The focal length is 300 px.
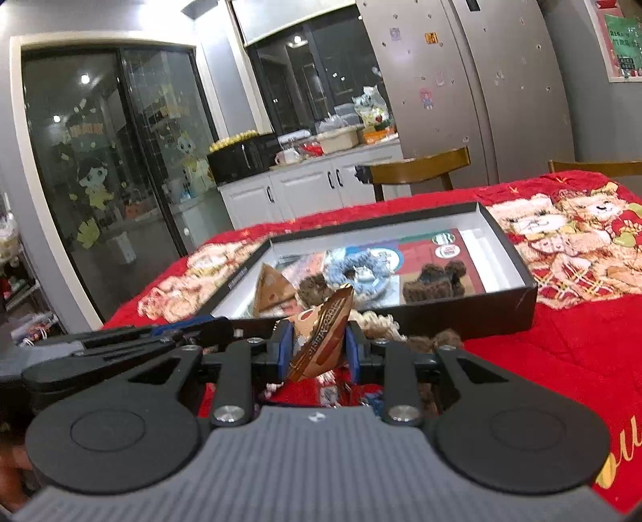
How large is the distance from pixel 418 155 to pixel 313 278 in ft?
3.883

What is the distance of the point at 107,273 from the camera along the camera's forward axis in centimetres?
137.2

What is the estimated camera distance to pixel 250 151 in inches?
76.40

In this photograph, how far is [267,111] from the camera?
7.346 feet

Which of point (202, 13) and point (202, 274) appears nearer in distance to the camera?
point (202, 274)

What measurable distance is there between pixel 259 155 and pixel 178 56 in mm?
1236

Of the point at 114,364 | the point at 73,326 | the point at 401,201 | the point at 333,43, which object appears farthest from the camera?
the point at 333,43

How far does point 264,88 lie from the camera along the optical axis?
217.5 cm

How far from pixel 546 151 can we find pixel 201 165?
2307mm

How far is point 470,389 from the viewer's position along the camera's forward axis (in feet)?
0.197

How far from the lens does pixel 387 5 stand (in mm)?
997

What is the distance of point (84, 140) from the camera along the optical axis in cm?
122.8

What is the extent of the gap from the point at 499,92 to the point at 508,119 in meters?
0.130

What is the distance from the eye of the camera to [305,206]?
1980 mm

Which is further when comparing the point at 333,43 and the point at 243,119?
the point at 243,119

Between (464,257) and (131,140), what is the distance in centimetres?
199.8

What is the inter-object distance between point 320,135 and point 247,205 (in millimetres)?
731

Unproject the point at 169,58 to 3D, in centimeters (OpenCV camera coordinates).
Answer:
(-119.0, -159.0, 180.6)

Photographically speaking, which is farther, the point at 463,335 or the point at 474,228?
the point at 474,228

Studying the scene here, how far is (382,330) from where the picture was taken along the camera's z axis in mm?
184

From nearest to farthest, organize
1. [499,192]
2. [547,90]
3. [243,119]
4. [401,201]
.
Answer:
1. [499,192]
2. [401,201]
3. [547,90]
4. [243,119]

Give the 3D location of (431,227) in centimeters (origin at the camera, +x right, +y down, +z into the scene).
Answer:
(15.4, -3.8, 38.4)

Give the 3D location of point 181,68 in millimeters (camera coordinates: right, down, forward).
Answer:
(-1127, -1556, 1943)
